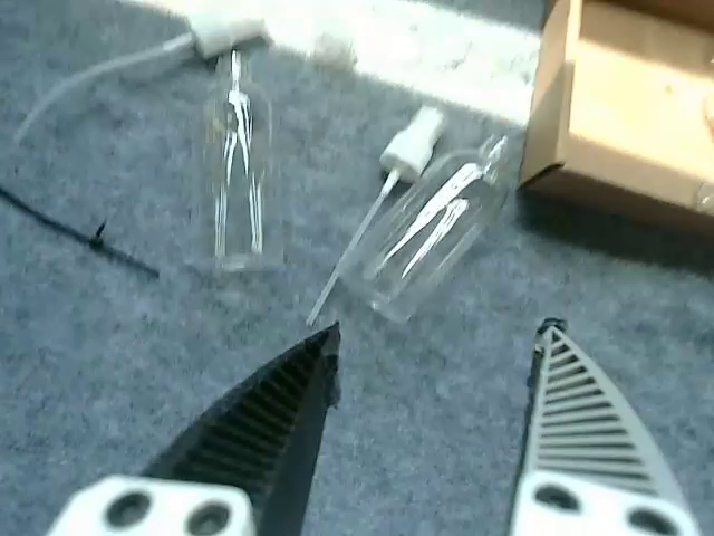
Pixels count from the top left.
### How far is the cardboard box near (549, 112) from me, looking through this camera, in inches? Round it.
Roughly 10 in.

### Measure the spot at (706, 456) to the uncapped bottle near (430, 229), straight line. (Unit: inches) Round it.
Approximately 7 in.

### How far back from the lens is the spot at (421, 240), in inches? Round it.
10 in, roughly.

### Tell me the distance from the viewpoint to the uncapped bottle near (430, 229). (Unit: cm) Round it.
It's 26 cm away.

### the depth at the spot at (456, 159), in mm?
Close to 264 mm.

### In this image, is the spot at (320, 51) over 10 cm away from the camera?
yep

